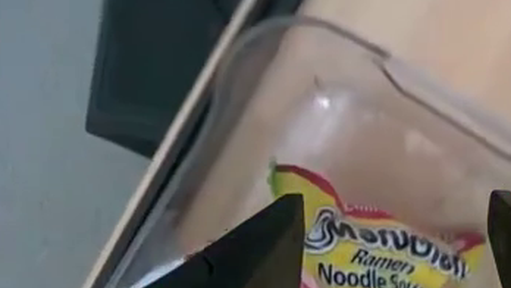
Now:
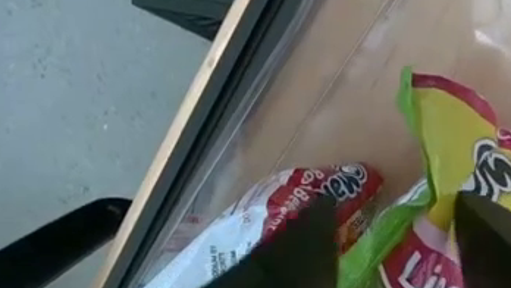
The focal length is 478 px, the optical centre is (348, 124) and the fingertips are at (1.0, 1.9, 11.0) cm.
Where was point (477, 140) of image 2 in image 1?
[320, 206]
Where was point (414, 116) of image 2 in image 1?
[272, 188]
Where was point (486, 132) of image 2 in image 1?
[327, 202]
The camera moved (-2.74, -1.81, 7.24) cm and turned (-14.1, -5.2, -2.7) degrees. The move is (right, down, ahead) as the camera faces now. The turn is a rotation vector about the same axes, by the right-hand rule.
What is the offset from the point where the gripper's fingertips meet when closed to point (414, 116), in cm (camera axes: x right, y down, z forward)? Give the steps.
Same point in image 1: (272, 188)
Lens distortion: small
Without the rotation = (272, 188) rotated by (14.1, 5.2, 2.7) degrees = (316, 67)
Parallax in x = 316 - 414 = -98 px
Pixels from centre = 316 - 348 = -32 px
Depth = (focal length · move right - pixels from centre · move ahead) / parallax = (478 · (-2.74) - (-32) · 7.24) / (-98) = (-1309.72 - (-231.68)) / (-98) = -1078.04 / (-98) = 11.0 cm
Right of the camera = (x - centre x) · depth / focal length = (414 - 348) · 11.0 / 478 = 1.5 cm
Down from the camera = (y - centre y) · depth / focal length = (116 - 124) · 11.0 / 478 = -0.2 cm
From the fingertips = (right, down, depth) - fingertips = (1.5, -0.2, 11.0) - (1.0, 1.9, 11.0) = (0.5, -2.1, 0.0) cm
Between the fingers? no
